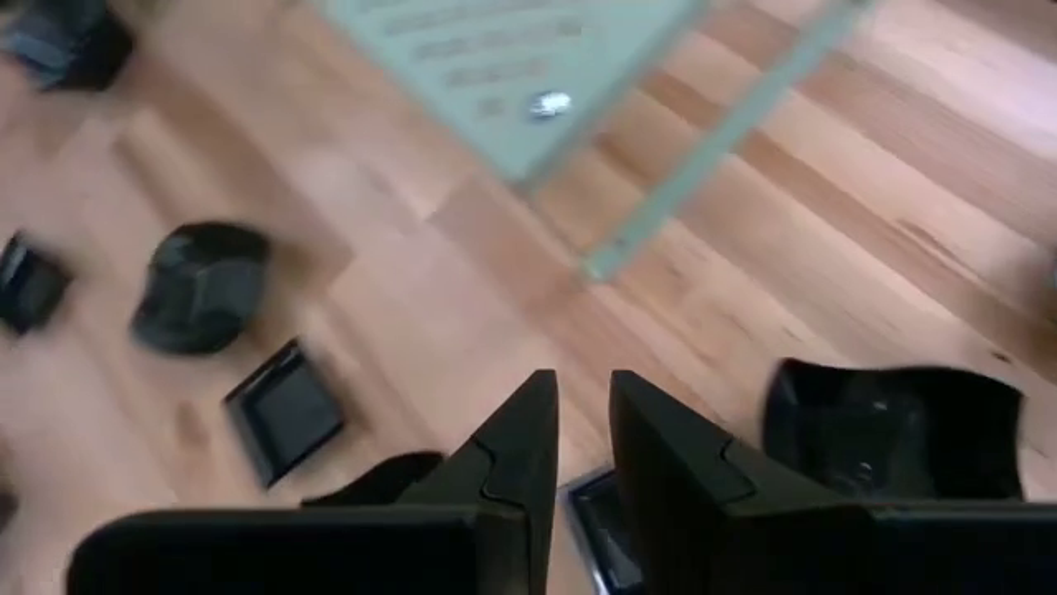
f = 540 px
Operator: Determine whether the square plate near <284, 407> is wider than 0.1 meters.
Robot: No.
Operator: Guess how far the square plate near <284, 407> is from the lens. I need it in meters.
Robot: Close to 0.304 meters.
